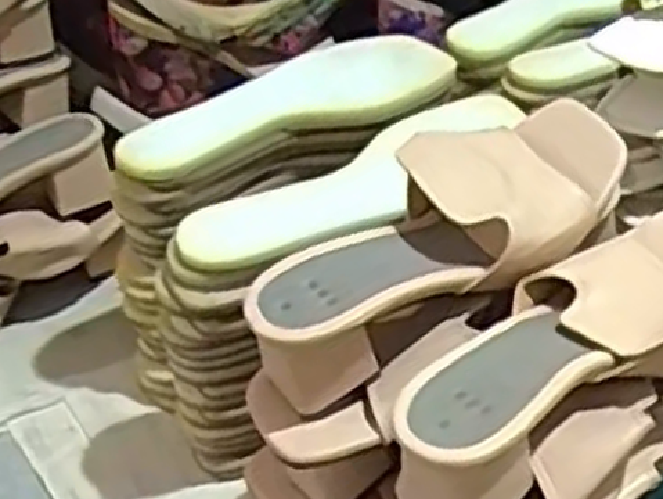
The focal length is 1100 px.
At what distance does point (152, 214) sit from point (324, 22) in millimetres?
314

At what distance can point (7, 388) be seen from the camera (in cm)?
81.5

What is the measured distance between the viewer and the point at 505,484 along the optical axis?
0.494 meters

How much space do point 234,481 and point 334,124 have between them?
0.247 metres

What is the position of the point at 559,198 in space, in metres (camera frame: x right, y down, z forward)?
(0.119, -0.026, 0.573)

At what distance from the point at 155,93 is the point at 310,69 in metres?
0.173

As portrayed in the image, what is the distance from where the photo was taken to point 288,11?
0.904 meters

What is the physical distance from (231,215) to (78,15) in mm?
346

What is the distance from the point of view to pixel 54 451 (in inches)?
30.52

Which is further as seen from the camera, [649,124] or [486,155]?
[649,124]

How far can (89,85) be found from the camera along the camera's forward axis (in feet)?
2.929

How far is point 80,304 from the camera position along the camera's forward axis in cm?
88.3

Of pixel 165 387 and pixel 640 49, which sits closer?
pixel 640 49

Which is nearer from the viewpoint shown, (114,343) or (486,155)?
(486,155)

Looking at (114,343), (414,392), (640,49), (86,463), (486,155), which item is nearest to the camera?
(414,392)

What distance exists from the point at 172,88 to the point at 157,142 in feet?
0.565

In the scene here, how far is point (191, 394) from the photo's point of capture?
698 millimetres

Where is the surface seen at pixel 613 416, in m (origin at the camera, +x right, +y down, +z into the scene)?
(0.133, 0.078, 0.523)

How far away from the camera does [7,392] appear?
810mm

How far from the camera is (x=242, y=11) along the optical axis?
2.859 ft

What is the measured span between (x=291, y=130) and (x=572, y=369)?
29.3cm

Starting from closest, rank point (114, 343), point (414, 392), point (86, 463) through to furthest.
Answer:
1. point (414, 392)
2. point (86, 463)
3. point (114, 343)

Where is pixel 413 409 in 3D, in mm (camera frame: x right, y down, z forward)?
(35, 68, 480)
